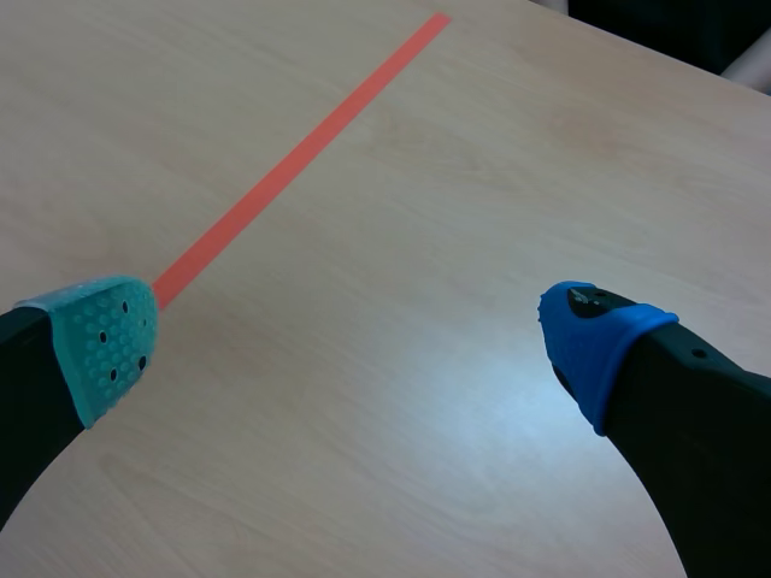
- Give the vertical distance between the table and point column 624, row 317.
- ~0.224 meters
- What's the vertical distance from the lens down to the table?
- ~0.296 meters
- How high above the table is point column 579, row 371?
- ~0.208 meters
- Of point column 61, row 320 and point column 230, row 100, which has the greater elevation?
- Point column 61, row 320
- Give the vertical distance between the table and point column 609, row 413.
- ~0.208 meters
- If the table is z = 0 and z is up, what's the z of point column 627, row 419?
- ~0.214 meters
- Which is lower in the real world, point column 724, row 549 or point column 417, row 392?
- Point column 417, row 392
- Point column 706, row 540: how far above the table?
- ~0.223 meters
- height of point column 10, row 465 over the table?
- ~0.200 meters
